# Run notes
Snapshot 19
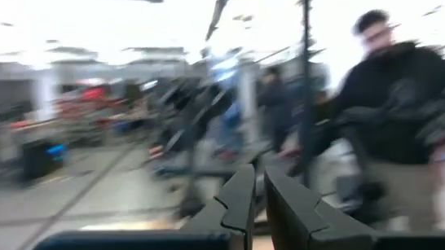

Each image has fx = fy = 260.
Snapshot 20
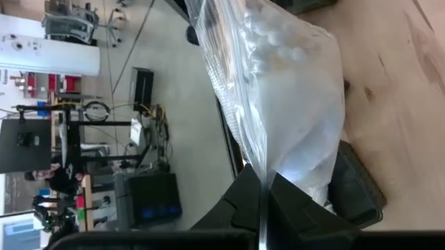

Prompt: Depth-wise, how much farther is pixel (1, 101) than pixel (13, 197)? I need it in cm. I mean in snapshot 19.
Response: 68

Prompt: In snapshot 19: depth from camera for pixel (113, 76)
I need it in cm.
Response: 372

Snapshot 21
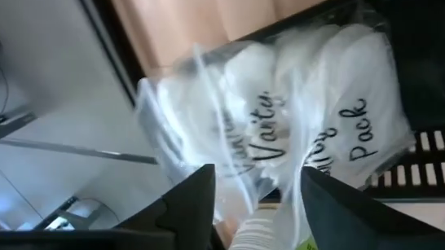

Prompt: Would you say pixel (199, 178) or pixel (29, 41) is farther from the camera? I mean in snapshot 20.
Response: pixel (29, 41)

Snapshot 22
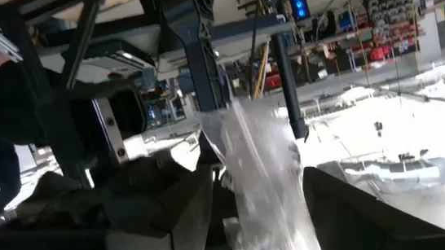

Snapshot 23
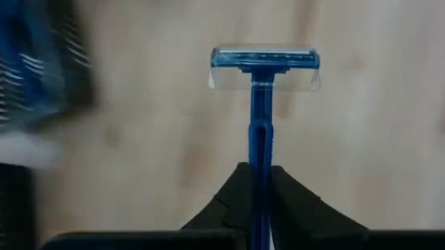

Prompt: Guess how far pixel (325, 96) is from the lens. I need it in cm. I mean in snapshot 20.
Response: 10

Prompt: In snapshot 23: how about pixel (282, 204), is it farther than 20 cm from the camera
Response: No.

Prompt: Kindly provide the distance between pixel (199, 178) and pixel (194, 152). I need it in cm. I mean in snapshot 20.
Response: 26

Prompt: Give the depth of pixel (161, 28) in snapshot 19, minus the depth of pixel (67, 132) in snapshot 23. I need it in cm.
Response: 340

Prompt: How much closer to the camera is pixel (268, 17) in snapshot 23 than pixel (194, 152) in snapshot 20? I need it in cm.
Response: 245

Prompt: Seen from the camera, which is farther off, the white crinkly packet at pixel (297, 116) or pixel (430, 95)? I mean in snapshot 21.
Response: pixel (430, 95)

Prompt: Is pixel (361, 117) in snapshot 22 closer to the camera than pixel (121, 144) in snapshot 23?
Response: No.

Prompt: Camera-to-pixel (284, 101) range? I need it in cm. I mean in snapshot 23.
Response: 17

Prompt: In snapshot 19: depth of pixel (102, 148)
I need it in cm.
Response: 413

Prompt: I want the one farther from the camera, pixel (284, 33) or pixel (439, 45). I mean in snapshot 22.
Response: pixel (439, 45)

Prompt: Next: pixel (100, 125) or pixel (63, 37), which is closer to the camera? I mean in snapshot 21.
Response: pixel (63, 37)

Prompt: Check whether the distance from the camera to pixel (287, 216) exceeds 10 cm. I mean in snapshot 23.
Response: No.

